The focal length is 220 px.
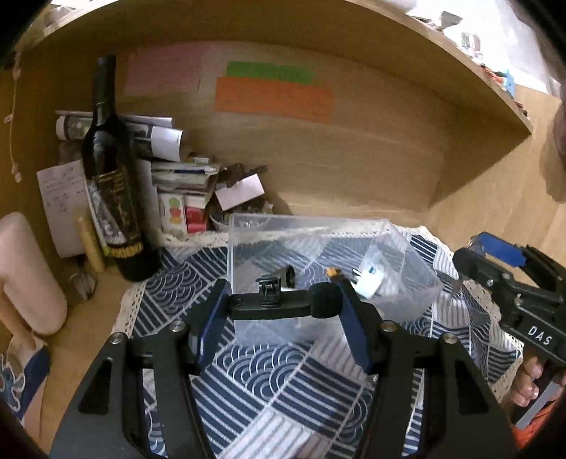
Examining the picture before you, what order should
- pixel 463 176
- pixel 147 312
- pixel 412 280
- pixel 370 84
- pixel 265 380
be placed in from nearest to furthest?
pixel 265 380
pixel 147 312
pixel 412 280
pixel 370 84
pixel 463 176

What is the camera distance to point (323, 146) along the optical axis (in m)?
0.37

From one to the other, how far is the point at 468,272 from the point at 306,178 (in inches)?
12.98

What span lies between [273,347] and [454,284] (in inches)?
14.20

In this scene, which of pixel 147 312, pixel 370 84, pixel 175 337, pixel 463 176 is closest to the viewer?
pixel 175 337

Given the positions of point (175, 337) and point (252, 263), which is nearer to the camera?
point (175, 337)

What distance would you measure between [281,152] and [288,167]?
0.105 ft

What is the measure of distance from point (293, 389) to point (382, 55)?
0.41 m

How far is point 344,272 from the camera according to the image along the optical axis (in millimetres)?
334

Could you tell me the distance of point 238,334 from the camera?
0.19 metres

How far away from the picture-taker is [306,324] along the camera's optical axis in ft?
0.64

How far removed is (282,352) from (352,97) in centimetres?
40.1

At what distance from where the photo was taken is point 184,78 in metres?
0.27

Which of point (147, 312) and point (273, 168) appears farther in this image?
point (273, 168)

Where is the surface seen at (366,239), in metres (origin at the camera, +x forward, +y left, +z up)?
(0.378, -0.151, -0.018)

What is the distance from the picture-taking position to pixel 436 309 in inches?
10.95

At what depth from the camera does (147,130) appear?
205 mm

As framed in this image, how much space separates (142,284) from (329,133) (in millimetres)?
383

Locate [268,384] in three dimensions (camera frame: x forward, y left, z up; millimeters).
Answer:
(177, 15, -154)

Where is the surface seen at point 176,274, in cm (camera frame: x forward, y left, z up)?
(26.7, 14.4, -6.1)

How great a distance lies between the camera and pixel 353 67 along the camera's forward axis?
0.28 metres

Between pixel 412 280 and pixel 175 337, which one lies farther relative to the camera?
pixel 412 280

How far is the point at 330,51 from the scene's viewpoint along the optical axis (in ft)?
0.83
